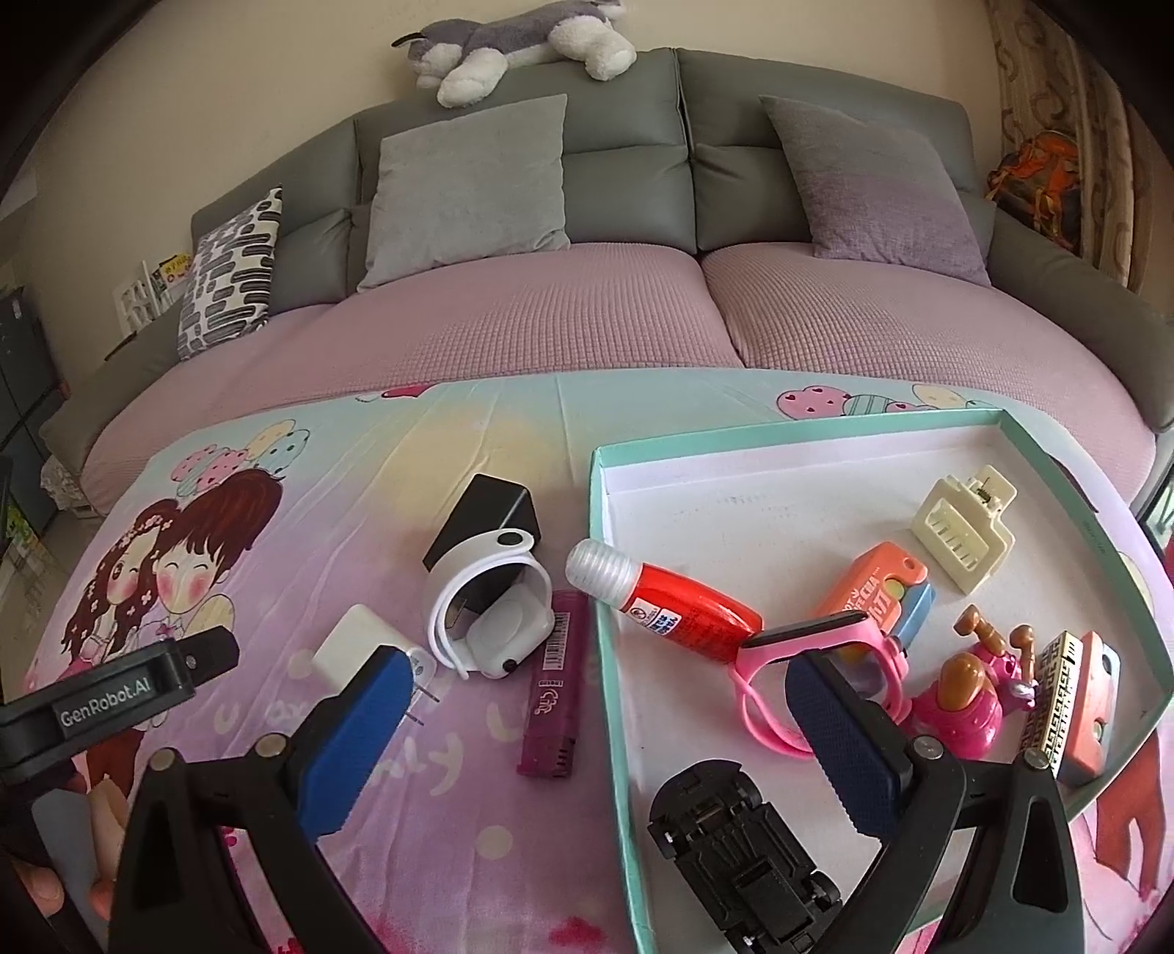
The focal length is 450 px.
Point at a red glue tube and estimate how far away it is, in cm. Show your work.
Pixel: (676, 605)
Edge pixels: (648, 629), (675, 571)
Size in pixels = √((675 − 648)² + (629 − 571)²) = 64 px
Physical size ≈ 2.2 cm
Distance = focal length × physical size / size in pixels = 450 × 2.2 / 64 = 15.5 cm
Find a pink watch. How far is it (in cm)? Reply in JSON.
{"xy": [763, 646], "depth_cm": 13.3}
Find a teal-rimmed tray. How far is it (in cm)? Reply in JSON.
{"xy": [709, 526], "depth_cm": 21.4}
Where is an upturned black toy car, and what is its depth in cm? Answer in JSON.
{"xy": [742, 859], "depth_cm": 9.7}
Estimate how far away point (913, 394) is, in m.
0.28
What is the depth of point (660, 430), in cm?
27.4
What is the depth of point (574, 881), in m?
0.12
